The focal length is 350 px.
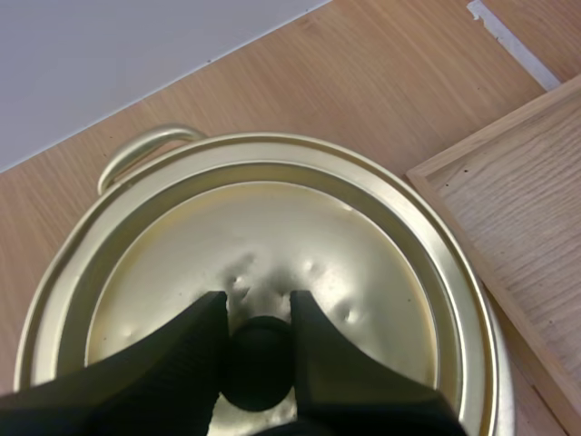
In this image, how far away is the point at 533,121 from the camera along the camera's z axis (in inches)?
8.53

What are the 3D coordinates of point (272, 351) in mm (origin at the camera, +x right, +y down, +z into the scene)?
(-8, 43, 112)

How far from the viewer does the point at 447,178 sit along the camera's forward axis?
0.693 ft

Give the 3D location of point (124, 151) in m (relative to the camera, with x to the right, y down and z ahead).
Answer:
(-0.066, -0.025, 0.134)

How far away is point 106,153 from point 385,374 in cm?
23.8

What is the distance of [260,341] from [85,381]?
5.6cm

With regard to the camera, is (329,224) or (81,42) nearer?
(329,224)

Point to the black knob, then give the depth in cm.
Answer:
(259, 365), 11.2 cm

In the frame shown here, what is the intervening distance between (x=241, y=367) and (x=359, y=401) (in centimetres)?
6.7

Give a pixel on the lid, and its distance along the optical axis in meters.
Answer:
(271,227), 0.143 meters

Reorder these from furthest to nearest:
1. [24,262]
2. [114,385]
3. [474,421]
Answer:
[24,262]
[474,421]
[114,385]

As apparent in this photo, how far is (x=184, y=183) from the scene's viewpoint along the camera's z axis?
0.462ft

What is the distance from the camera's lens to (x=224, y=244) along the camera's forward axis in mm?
141

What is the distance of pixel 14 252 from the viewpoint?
0.735ft

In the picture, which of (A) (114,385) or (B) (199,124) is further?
(B) (199,124)

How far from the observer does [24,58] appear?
18.5 cm

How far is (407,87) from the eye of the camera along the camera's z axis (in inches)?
9.43

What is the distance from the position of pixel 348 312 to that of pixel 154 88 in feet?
0.68

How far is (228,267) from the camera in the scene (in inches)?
5.49
